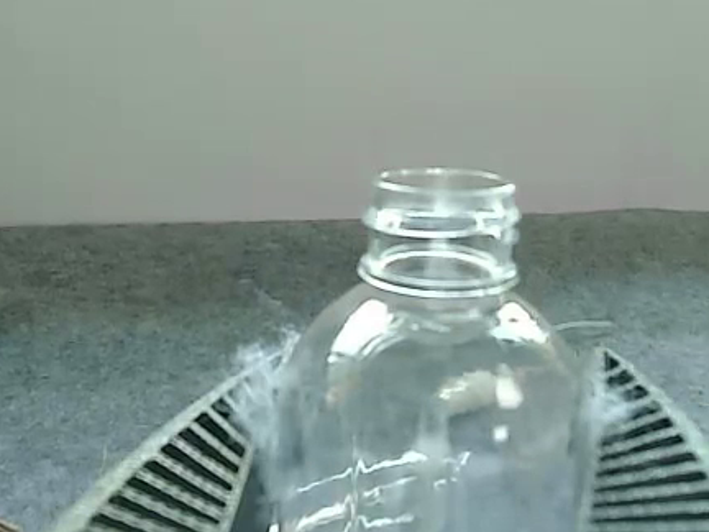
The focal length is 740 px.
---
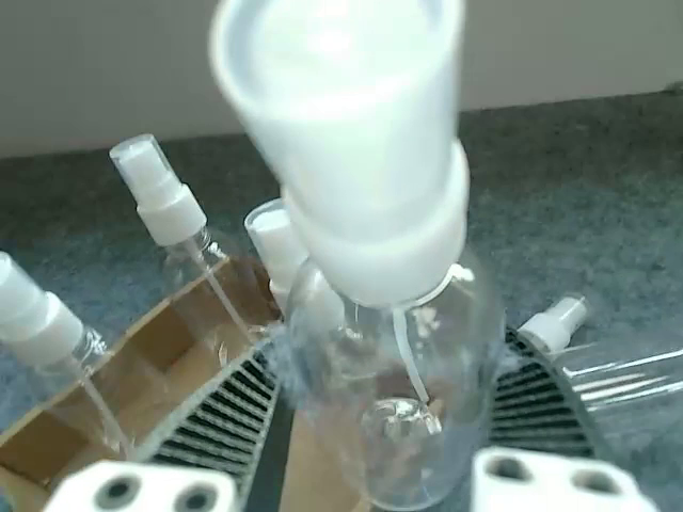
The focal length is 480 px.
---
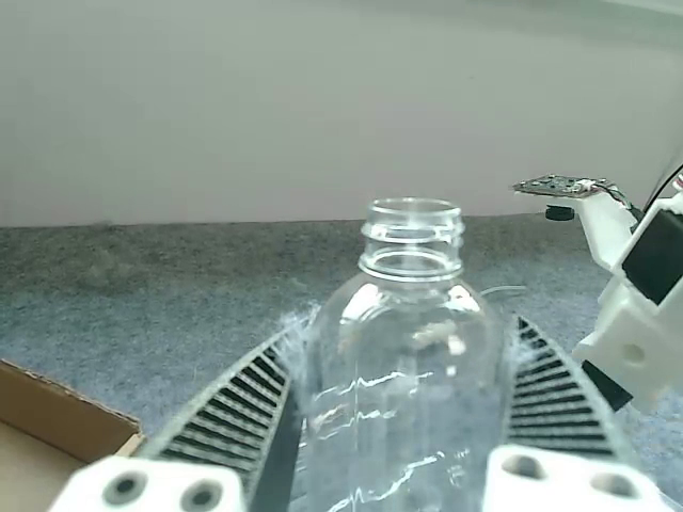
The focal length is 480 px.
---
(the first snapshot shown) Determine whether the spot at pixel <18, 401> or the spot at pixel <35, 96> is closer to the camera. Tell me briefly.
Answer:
Pretty sure it's the spot at pixel <18, 401>.
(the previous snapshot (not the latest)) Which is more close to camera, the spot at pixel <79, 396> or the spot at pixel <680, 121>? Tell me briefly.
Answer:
Going with the spot at pixel <79, 396>.
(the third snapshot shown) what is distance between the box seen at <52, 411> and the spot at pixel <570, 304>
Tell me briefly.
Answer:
roughly 385 mm
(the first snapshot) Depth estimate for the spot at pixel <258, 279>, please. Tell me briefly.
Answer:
Close to 424 mm.
